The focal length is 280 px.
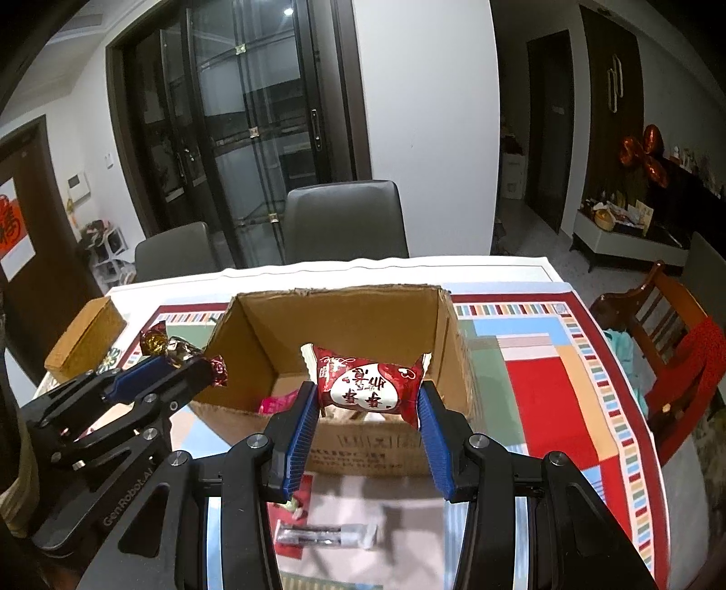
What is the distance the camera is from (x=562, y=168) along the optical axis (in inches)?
75.46

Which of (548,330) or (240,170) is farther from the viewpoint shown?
(240,170)

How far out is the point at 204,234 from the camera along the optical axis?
72.5cm

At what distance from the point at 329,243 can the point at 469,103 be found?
870 millimetres

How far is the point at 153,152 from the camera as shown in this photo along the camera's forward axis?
4.193ft

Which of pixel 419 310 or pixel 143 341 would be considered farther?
pixel 419 310

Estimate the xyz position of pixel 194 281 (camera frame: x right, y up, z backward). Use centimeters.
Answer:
(-47.3, 8.4, -65.8)

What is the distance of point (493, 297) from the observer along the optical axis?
0.483 m

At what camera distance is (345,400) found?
0.109 meters

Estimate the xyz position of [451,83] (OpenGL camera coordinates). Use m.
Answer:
(0.350, 0.955, -0.836)

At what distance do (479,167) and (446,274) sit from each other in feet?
2.811

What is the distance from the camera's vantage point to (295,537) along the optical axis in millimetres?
207

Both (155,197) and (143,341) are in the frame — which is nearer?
(143,341)

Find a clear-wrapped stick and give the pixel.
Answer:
[327, 534]

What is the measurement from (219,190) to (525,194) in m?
3.248

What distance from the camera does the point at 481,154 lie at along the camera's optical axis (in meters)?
1.033

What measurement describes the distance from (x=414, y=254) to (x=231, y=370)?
1263 millimetres

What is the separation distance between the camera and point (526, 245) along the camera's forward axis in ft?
6.800

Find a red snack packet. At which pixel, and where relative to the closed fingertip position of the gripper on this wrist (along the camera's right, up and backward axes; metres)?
(369, 380), offset (0.000, 0.009, 0.019)
